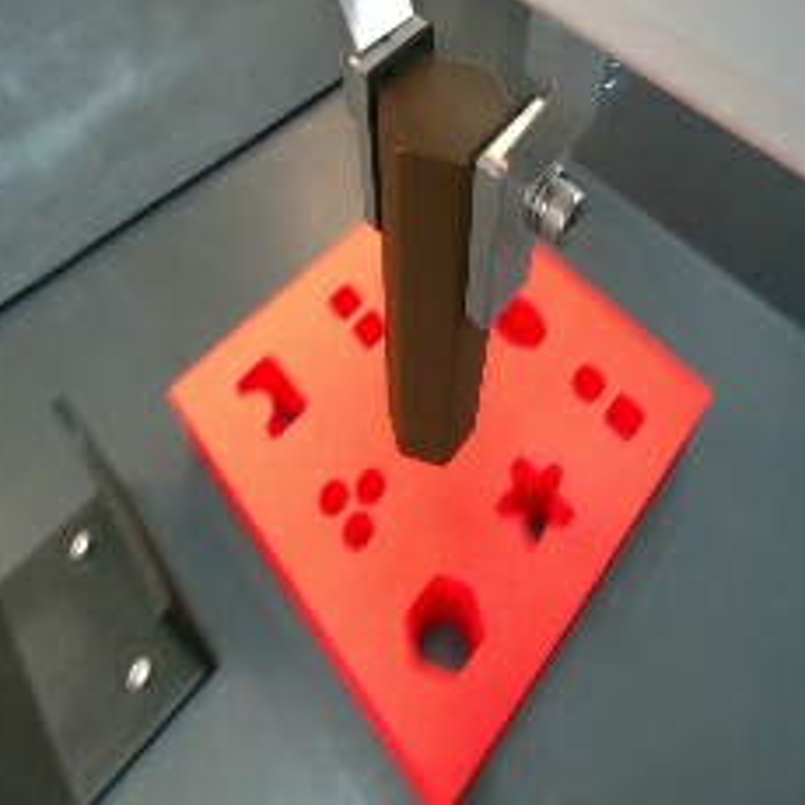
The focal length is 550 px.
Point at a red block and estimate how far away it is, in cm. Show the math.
Pixel: (439, 596)
Edge pixels: (248, 320), (580, 605)
Span in pixels = sqrt((580 - 248)**2 + (605 - 320)**2) = 438 px
True span ~ 23.0 cm
Depth = focal length * true span / span in pixels = 550 * 23.0 / 438 = 28.9 cm
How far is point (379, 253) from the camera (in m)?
0.375
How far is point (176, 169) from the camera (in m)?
0.479
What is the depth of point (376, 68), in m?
0.127
